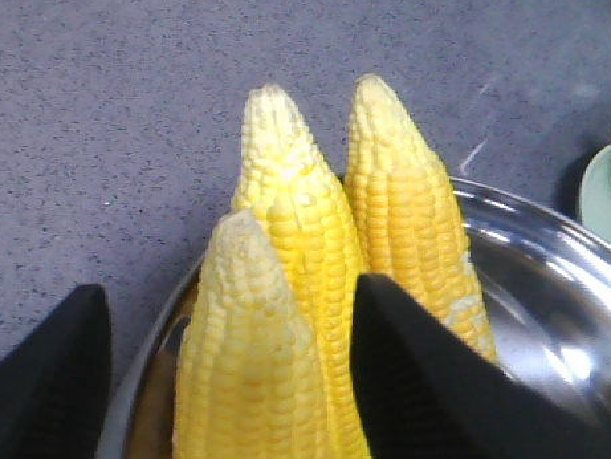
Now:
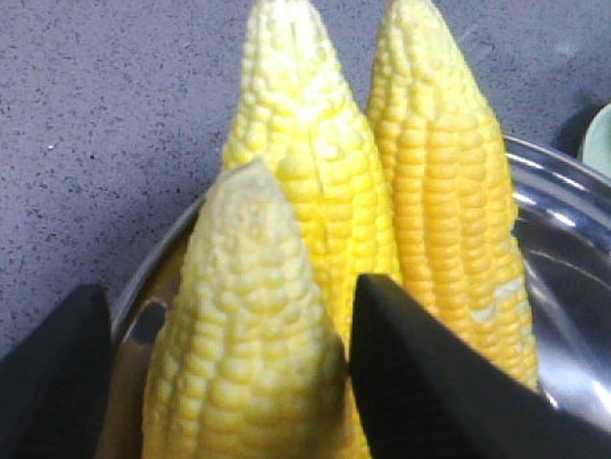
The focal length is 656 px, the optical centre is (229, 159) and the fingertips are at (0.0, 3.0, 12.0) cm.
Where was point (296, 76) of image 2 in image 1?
[278, 147]
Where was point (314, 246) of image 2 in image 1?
[297, 268]
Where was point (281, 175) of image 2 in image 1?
[270, 217]
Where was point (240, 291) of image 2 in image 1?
[234, 294]
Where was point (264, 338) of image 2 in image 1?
[251, 326]
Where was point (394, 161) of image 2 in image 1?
[365, 205]
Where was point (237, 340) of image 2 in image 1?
[233, 327]
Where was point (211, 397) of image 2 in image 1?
[217, 367]
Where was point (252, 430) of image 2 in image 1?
[245, 388]
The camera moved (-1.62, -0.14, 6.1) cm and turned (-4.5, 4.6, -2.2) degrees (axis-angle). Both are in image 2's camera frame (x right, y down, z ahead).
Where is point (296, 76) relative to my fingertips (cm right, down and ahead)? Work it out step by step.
In image 1: (278, 147)
Lens distortion: small
Corrected for the turn = (278, 147) rotated by (4.5, -4.6, 2.2) degrees = (227, 96)
Shift in x = 227 - 296 = -69 px
Pixels from centre = 227 - 229 = -2 px
Depth = (focal length × move right - pixels from centre × move ahead) / shift = (656 × (-1.62) - (-2) × 6.1) / (-69) = (-1062.72 - (-12.2)) / (-69) = -1050.52 / (-69) = 15.2 cm
Right of the camera = (x - centre x) × depth / focal length = (296 - 229) × 15.2 / 656 = 1.6 cm
Down from the camera = (y - centre y) × depth / focal length = (76 - 159) × 15.2 / 656 = -1.9 cm
Offset = (right, down, depth) - fingertips = (1.6, -1.9, 15.2) - (0.0, 3.0, 12.0) = (1.6, -4.9, 3.2) cm
Between the fingers? no
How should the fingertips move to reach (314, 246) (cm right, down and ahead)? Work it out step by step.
In image 1: (297, 268)
Lens distortion: small
Corrected for the turn = (297, 268) rotated by (4.5, -4.6, 2.2) degrees = (240, 217)
Shift in x = 240 - 314 = -74 px
Pixels from centre = 240 - 229 = 11 px
Depth = (focal length × move right - pixels from centre × move ahead) / shift = (656 × (-1.62) - 11 × 6.1) / (-74) = (-1062.72 - 67.1) / (-74) = -1129.82 / (-74) = 15.3 cm
Right of the camera = (x - centre x) × depth / focal length = (314 - 229) × 15.3 / 656 = 2.0 cm
Down from the camera = (y - centre y) × depth / focal length = (246 - 159) × 15.3 / 656 = 2.0 cm
Offset = (right, down, depth) - fingertips = (2.0, 2.0, 15.3) - (0.0, 3.0, 12.0) = (2.0, -1.0, 3.3) cm
Between the fingers? no
